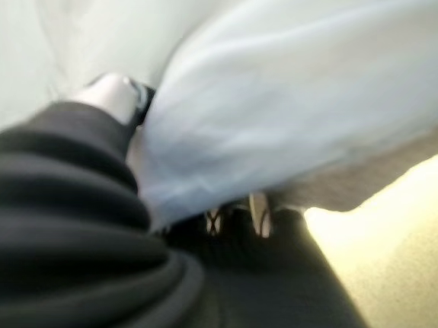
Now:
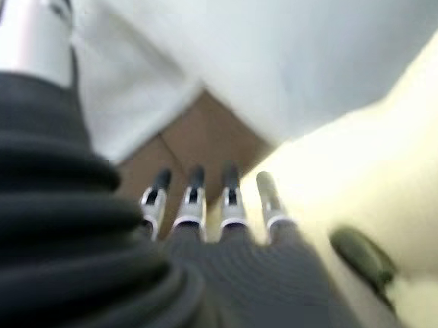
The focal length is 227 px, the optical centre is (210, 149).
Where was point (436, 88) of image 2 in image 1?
[364, 205]
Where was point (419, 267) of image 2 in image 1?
out of view
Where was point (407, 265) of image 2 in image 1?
out of view
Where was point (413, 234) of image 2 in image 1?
out of view
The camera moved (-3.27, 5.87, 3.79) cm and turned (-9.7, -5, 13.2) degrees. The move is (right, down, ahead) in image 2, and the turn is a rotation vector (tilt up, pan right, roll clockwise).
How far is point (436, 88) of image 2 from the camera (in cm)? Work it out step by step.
In image 1: (364, 205)
Lens distortion: small
Without the rotation = (364, 205) rotated by (9.7, 5, -13.2) degrees = (397, 128)
Disparity in y = 128 - 88 = 40 px
Pixels from centre = 128 - 149 = -21 px
Depth = (focal length · move down - pixels from centre · move ahead) / disparity = (227 · 5.87 - (-21) · 3.79) / 40 = (1332.49 - (-79.59)) / 40 = 1412.08 / 40 = 35.3 cm
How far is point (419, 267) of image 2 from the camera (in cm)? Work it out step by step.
In image 1: out of view, so can't triangulate
Depth ≈ 38.0 cm
